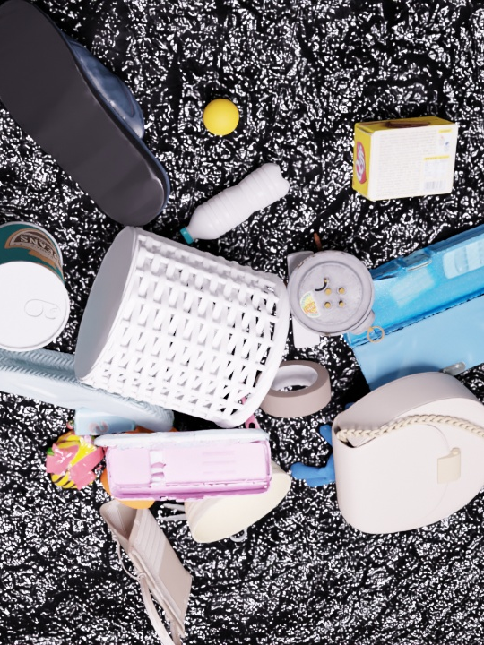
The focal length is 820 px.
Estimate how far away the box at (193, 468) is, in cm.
96.6
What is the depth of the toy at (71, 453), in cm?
107.2
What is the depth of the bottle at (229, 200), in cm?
96.9
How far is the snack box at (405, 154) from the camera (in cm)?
97.4
